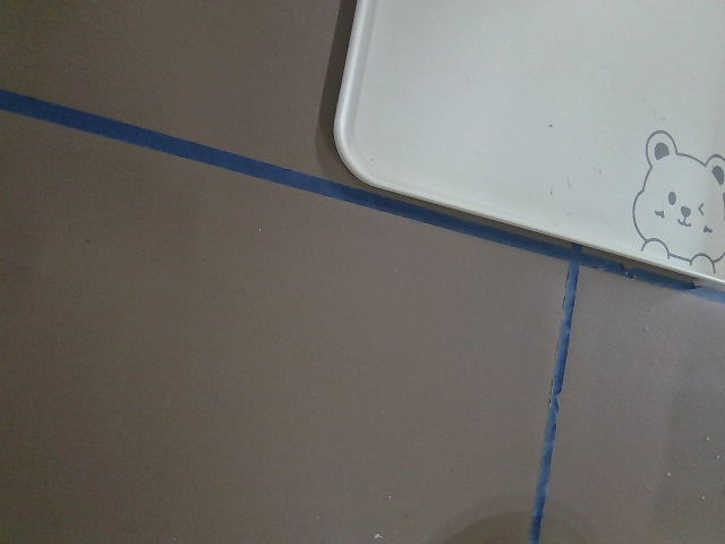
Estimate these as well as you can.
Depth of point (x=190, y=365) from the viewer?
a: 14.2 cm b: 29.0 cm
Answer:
b
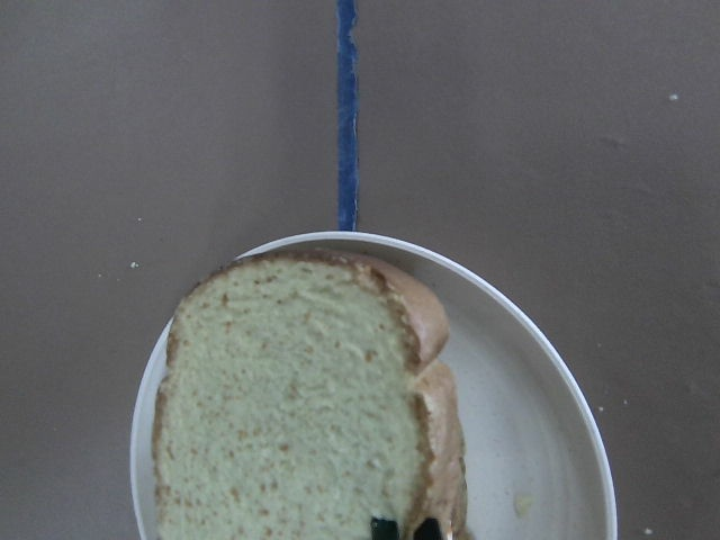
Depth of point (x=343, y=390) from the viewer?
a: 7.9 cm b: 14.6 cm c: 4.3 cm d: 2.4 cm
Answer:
b
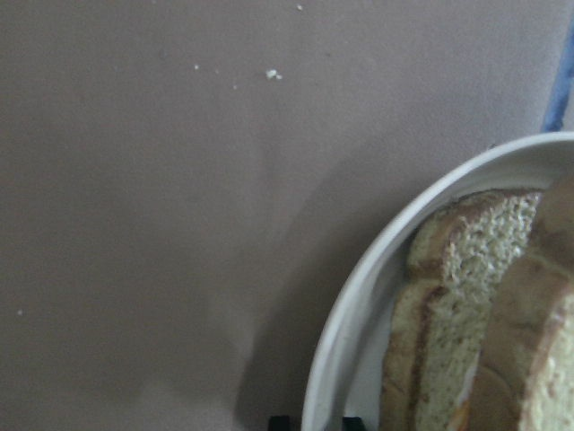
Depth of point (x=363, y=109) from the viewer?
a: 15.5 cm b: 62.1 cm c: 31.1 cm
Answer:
a
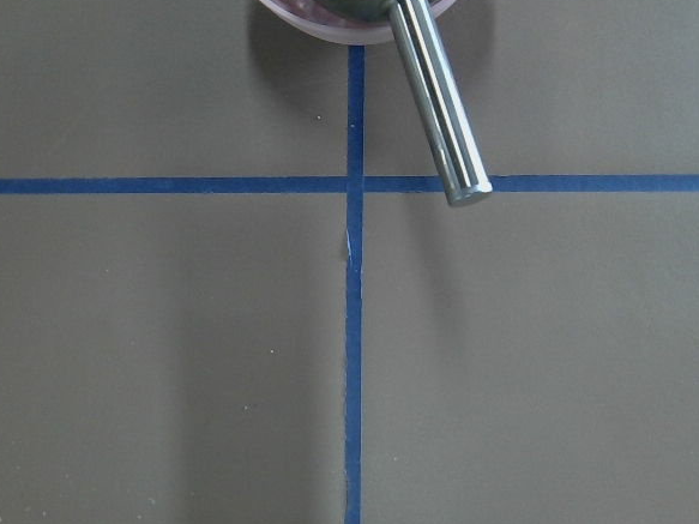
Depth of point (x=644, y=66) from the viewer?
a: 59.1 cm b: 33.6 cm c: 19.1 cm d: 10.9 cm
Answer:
b
